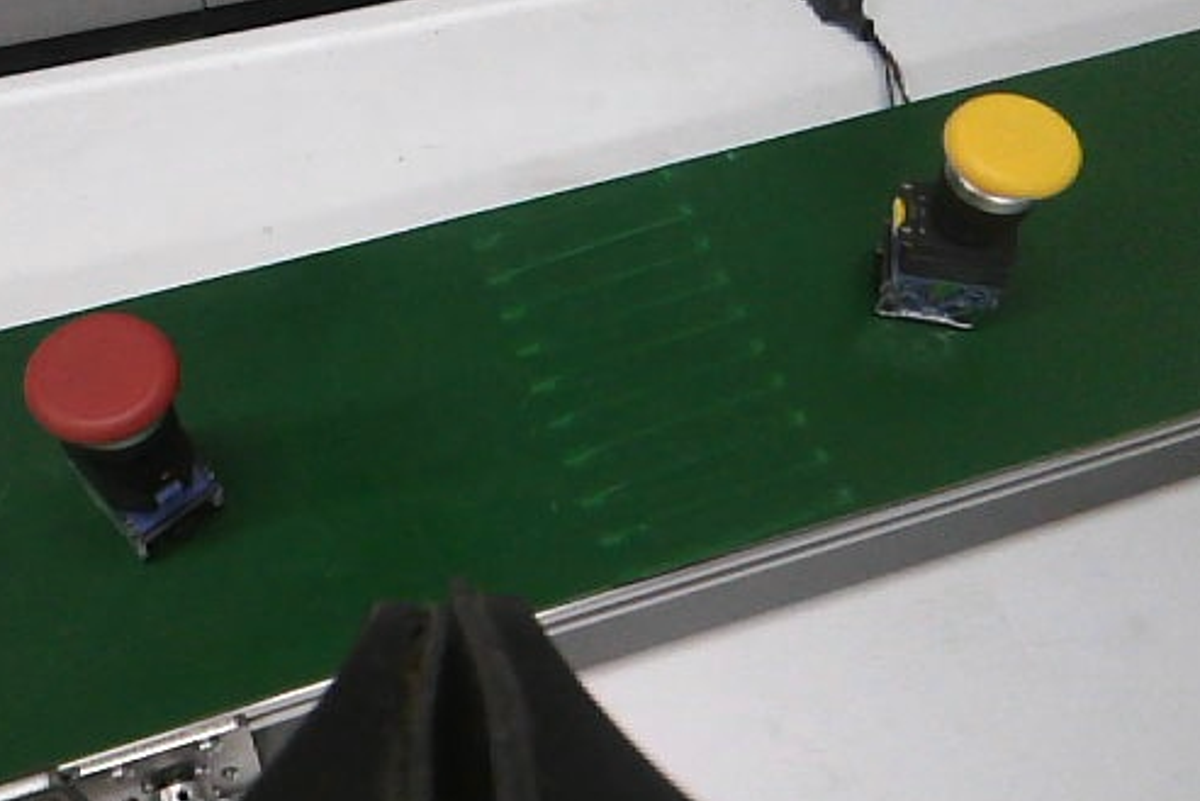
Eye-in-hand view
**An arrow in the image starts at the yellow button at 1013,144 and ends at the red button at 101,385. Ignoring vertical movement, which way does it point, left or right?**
Left.

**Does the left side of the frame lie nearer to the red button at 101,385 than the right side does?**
Yes.

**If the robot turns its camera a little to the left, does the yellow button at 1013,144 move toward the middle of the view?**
No.

